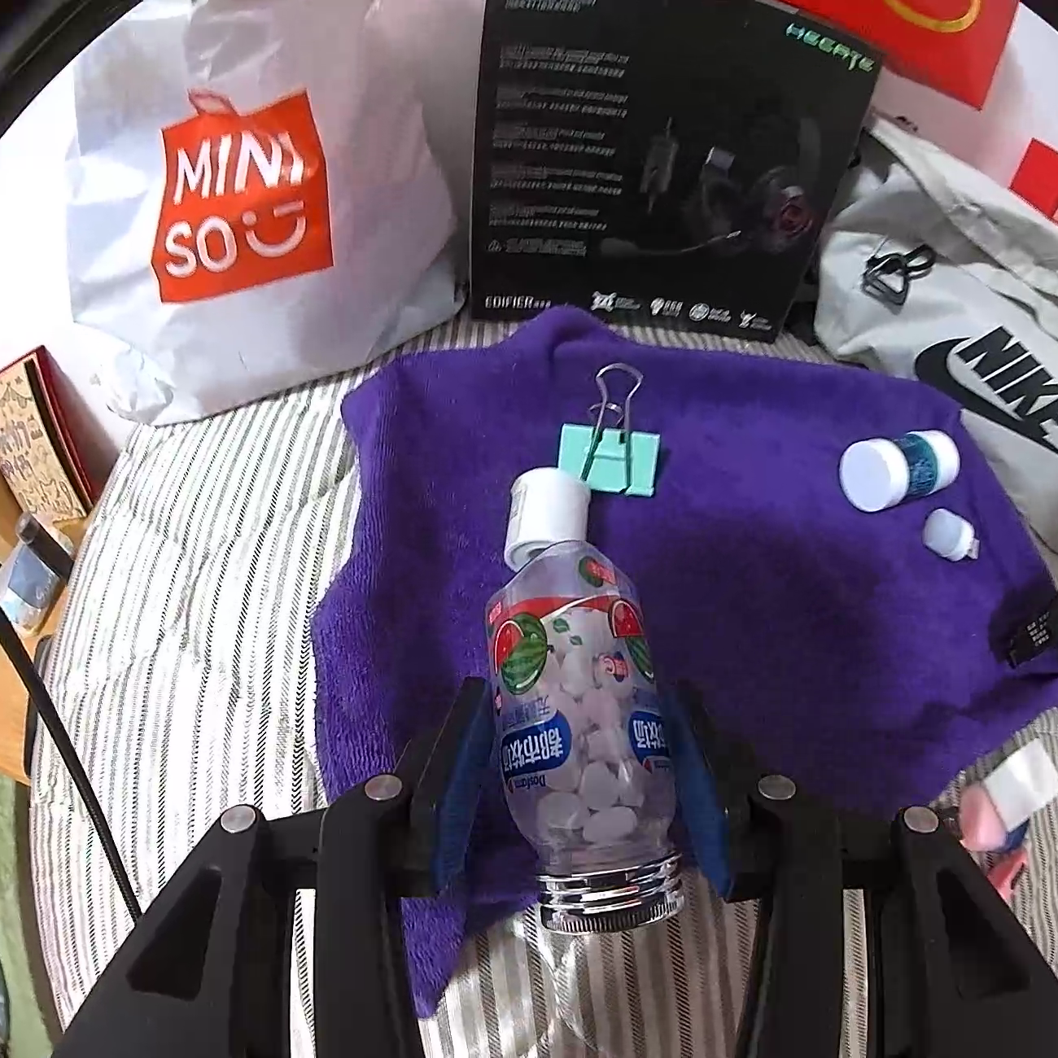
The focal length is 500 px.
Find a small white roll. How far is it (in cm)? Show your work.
Pixel: (546, 518)
Endpoints: (508, 516), (587, 524)
Apparent span = sqrt((587 - 508)^2 + (524 - 516)^2) = 79 px
Real span ≈ 2.8 cm
Distance from the camera = focal length * real span / apparent span = 500 * 2.8 / 79 = 17.7 cm
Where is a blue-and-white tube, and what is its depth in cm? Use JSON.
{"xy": [894, 473], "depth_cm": 20.3}
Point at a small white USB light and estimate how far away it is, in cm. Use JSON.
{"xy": [947, 533], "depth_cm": 20.8}
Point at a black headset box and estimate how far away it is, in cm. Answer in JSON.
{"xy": [667, 163], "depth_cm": 19.8}
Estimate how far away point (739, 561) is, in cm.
20.3
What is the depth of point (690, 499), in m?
0.217
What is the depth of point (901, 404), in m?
0.251
